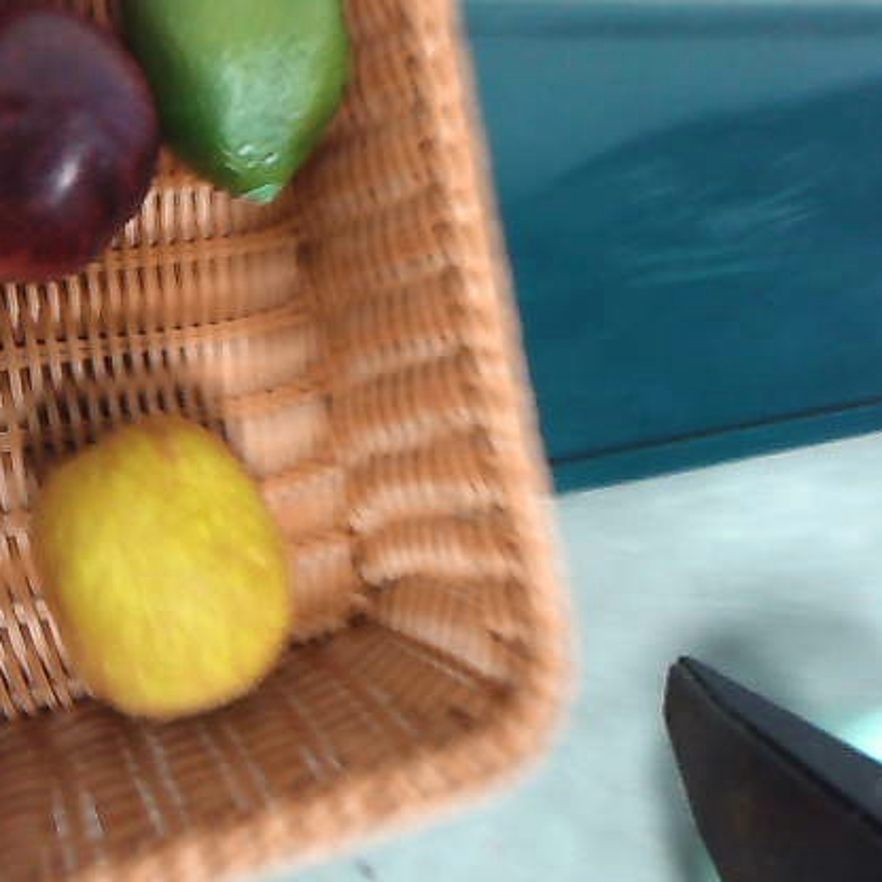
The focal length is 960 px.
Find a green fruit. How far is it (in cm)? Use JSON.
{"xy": [236, 32], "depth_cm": 22.9}
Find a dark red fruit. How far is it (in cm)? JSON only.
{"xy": [24, 124], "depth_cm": 20.5}
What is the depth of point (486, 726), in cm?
23.7
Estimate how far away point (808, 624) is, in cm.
34.8
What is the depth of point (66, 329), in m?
0.262
